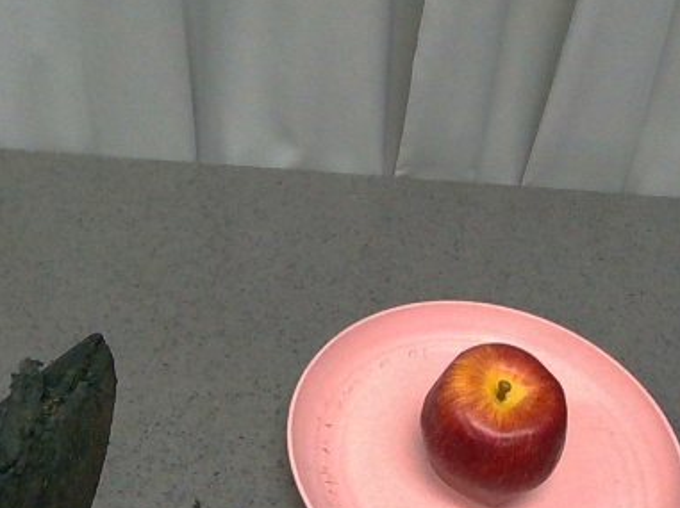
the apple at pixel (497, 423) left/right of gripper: Right
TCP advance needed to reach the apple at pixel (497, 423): 0.188 metres
